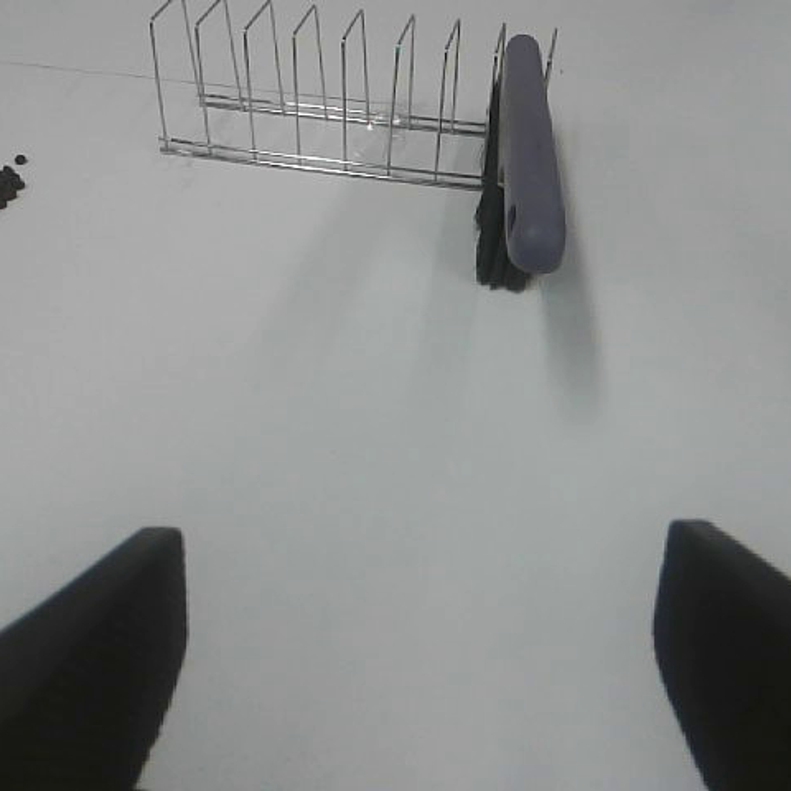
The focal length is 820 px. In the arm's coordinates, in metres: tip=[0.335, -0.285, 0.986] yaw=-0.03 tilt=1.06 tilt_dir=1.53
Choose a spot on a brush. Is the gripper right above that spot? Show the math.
Brush: pixel (526, 147)
Going straight down, the gripper lands: below the image
Error right in the image ≈ 0.068 m
Error up in the image ≈ 0.329 m
Image right, in the arm's axes = (cos(yaw), sin(yaw)) = (cos(-0.03), sin(-0.03)) = (1.000, -0.030)
Image up, in the arm's axes = (-sin(yaw), cos(yaw)) = (0.030, 1.000)
Move = error right * image right + error up * image up = 0.068 * (1.000, -0.030) + 0.329 * (0.030, 1.000) = (0.078, 0.327) m
New position = tip + move = (0.335, -0.285) + (0.078, 0.327) = (0.413, 0.042) m
Length of the move = sqrt(0.078^2 + 0.327^2) = 0.336 m
Lined up (within 0.02 m)? 0.336 >= 0.02, so no
